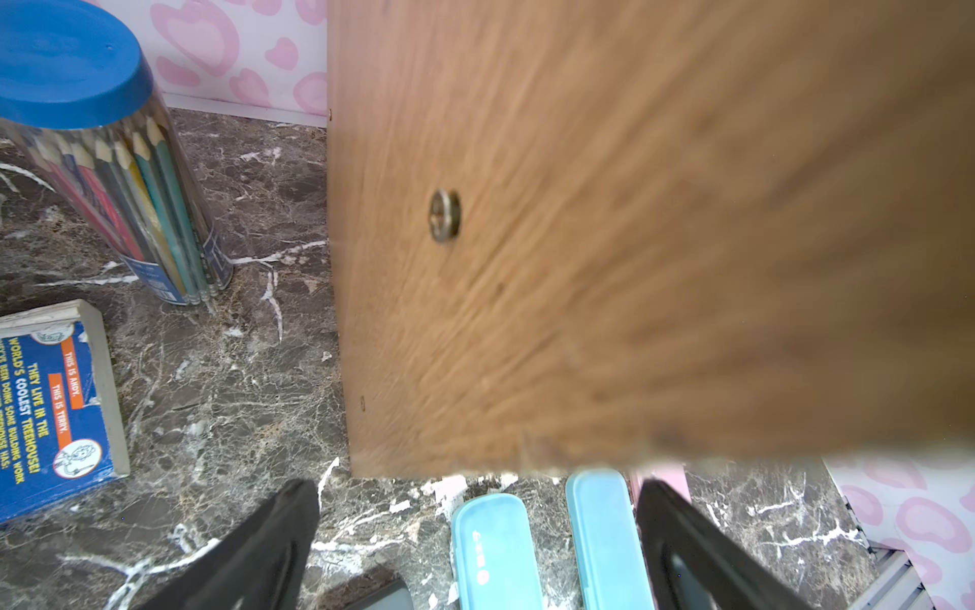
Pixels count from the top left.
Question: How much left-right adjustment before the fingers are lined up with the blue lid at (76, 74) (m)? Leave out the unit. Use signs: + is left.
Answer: +0.182

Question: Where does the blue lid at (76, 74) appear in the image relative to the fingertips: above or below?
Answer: above

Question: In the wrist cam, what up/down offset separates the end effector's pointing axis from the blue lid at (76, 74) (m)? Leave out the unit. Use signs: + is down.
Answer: -0.106

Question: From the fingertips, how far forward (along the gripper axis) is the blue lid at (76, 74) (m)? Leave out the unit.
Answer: 0.120

